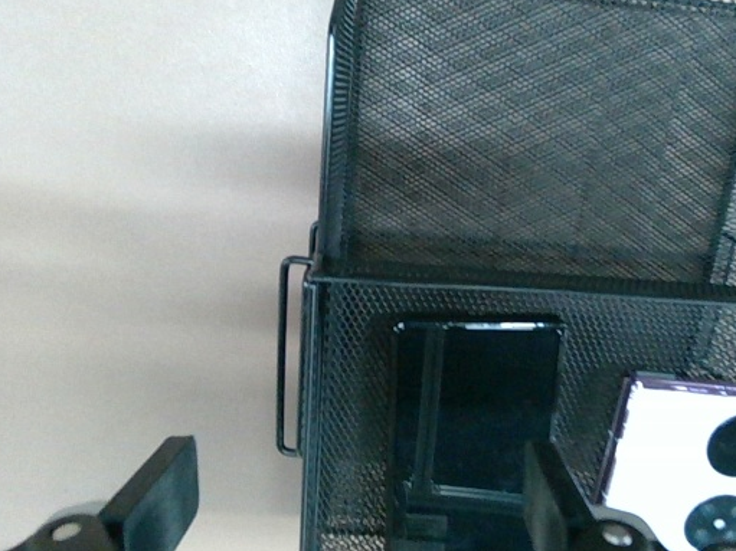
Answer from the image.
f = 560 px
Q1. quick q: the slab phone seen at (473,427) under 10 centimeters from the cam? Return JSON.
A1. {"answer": false}

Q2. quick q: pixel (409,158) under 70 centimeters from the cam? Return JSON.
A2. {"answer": true}

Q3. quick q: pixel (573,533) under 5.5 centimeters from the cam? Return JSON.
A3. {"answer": false}

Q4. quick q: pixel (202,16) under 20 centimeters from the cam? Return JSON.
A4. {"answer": false}

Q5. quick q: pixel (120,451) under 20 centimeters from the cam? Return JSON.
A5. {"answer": false}

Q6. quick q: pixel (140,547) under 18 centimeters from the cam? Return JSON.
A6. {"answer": true}

